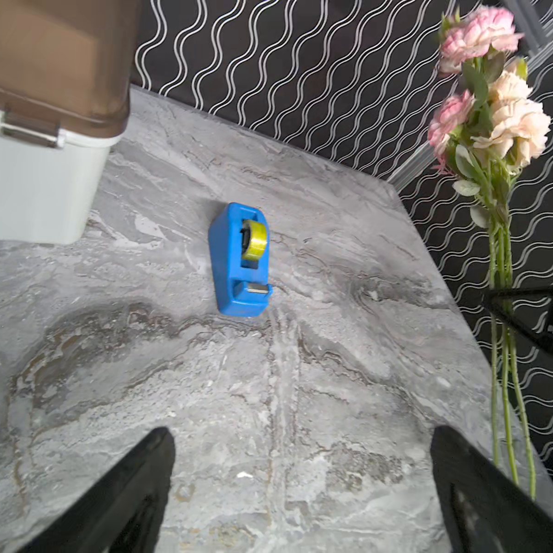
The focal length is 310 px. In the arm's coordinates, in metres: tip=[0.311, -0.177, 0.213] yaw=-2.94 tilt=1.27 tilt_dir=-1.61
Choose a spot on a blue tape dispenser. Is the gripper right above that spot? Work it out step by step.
Blue tape dispenser: pixel (239, 229)
Where the gripper would land: (135, 501)
Gap right in the picture ≈ 0.018 m
Gap up in the picture ≈ 0.221 m
Picture right, in the arm's axes = (cos(yaw), sin(yaw)) = (cos(-2.94), sin(-2.94)) = (-0.980, -0.200)
Picture up, in the arm's axes = (-sin(yaw), cos(yaw)) = (0.200, -0.980)
Move = gap right × picture right + gap up × picture up = 0.018 × (-0.980, -0.200) + 0.221 × (0.200, -0.980) = (0.027, -0.220) m
Goal = tip + move = (0.311, -0.177) + (0.027, -0.220) = (0.338, -0.397) m
Distance to move = √(0.027² + (-0.220)²) = 0.222 m
Lined up (within 0.02 m)? 0.222 ≥ 0.02, so no
